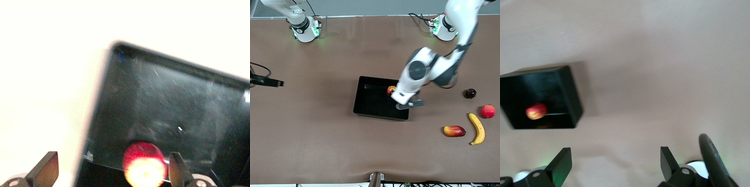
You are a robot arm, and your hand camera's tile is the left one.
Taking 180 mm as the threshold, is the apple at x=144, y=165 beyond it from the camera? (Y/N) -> Y
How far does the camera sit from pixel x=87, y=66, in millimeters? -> 323 mm
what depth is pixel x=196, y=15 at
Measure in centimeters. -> 30.5 cm
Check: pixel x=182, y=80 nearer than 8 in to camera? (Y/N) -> N
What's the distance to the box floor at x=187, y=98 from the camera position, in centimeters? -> 33.3 cm
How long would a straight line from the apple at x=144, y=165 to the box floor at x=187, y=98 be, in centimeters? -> 13.6 cm
